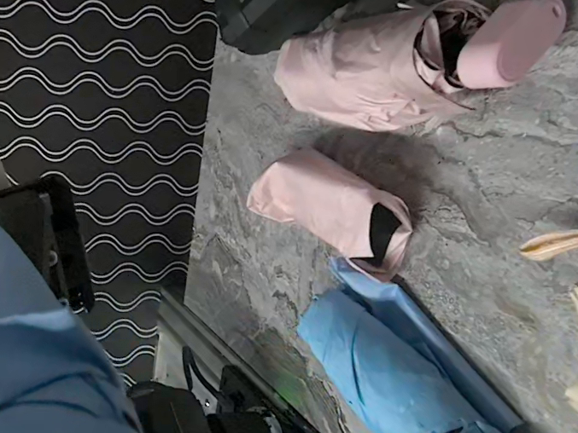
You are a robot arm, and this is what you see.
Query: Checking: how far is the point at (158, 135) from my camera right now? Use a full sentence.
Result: In camera coordinates, the point at (158, 135) has a depth of 79.5 centimeters.
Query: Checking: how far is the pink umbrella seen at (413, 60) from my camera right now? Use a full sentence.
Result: In camera coordinates, the pink umbrella seen at (413, 60) has a depth of 41.2 centimeters.
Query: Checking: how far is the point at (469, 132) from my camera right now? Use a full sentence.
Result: In camera coordinates, the point at (469, 132) has a depth of 45.9 centimeters.
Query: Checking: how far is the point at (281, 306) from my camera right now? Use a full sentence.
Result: In camera coordinates, the point at (281, 306) has a depth of 61.9 centimeters.
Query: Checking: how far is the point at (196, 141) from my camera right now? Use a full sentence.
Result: In camera coordinates, the point at (196, 141) has a depth of 83.0 centimeters.
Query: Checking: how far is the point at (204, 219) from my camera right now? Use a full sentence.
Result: In camera coordinates, the point at (204, 219) has a depth of 75.7 centimeters.
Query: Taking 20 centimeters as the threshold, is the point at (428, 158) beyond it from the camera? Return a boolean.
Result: true
